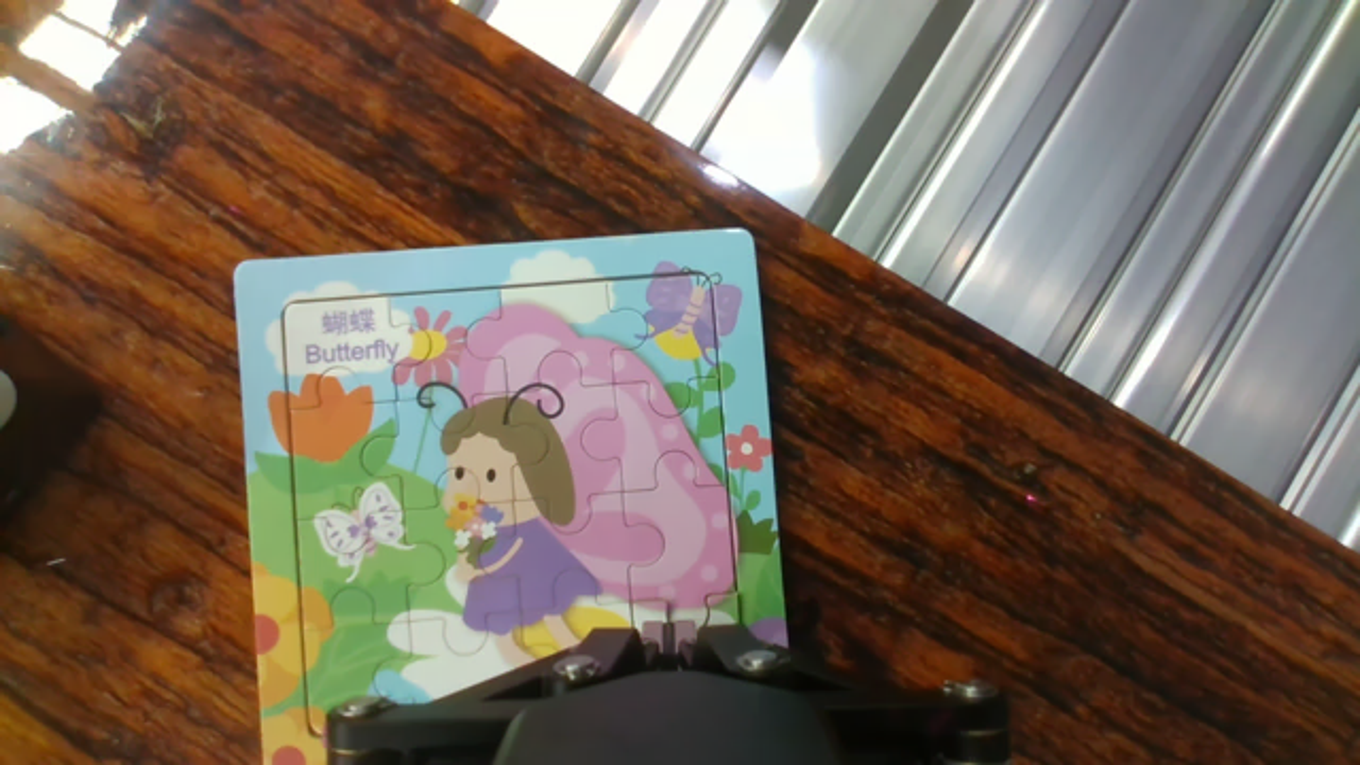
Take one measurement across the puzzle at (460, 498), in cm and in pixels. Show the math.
Real size ≈ 14.7 cm
Endpoints: (252, 512), (771, 478)
Size in the image = √((771 - 252)² + (512 - 478)²) = 520 px
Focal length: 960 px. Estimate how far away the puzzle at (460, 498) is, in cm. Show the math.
Distance from the camera = focal length · real size / size in the image = 960 · 14.7 / 520 = 27.1 cm
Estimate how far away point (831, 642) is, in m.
0.28
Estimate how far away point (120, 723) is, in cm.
27.1
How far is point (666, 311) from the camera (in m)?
0.28
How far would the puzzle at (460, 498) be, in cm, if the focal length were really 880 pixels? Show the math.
Distance from the camera = focal length · real size / size in the image = 880 · 14.7 / 520 = 24.9 cm
